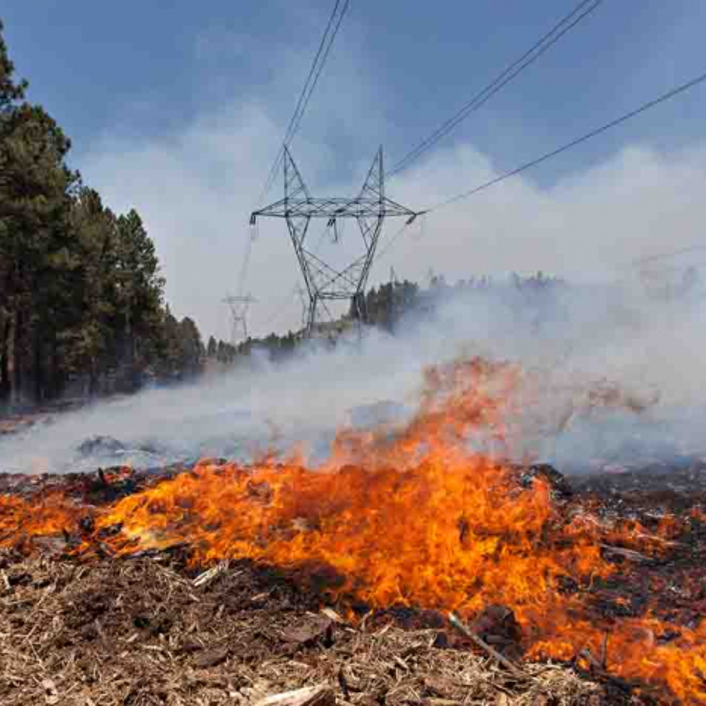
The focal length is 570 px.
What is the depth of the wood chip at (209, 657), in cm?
432.8
